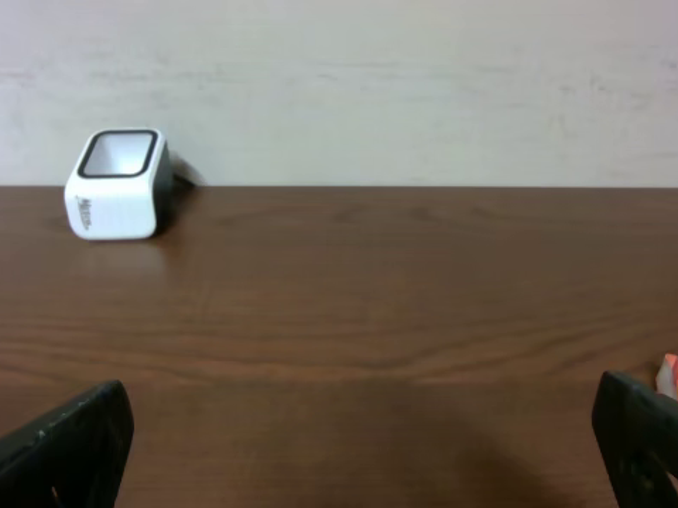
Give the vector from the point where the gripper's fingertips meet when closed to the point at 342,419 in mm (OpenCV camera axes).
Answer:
(-1, 72, 199)

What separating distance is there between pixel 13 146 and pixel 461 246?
0.585m

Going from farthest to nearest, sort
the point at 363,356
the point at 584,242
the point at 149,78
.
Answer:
1. the point at 149,78
2. the point at 584,242
3. the point at 363,356

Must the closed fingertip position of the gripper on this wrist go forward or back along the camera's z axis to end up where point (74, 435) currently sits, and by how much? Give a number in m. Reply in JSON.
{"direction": "back", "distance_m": 0.018}

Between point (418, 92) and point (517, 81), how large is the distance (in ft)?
0.392

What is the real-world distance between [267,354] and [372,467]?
4.69 inches

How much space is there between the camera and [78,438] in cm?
7.8

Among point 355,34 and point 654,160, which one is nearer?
point 355,34

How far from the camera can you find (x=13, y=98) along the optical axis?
1.891 ft

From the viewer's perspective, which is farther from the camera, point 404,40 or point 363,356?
point 404,40

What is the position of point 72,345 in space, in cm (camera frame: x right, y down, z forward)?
(-20.4, 7.0, 35.7)

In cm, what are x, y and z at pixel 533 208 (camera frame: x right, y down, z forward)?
(23.9, -5.6, 55.3)

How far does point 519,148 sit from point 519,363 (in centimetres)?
34.8

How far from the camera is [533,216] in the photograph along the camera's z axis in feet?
1.753

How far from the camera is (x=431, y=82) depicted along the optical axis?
1.793 feet

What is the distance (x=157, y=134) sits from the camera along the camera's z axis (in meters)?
0.532

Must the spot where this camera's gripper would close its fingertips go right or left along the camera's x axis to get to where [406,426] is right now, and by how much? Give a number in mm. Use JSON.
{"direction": "right", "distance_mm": 39}

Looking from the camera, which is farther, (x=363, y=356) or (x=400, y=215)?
(x=400, y=215)

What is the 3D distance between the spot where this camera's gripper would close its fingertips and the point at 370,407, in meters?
0.219

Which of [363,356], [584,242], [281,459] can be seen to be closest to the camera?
[281,459]

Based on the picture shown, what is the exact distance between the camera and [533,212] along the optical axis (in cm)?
54.5

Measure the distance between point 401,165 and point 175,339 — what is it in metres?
0.368

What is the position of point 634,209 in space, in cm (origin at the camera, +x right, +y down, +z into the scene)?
(36.7, -5.5, 55.0)

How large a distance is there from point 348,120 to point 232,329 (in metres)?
0.320

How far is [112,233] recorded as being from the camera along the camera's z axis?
1.605 ft

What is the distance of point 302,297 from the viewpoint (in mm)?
406

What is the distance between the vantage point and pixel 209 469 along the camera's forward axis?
0.874ft
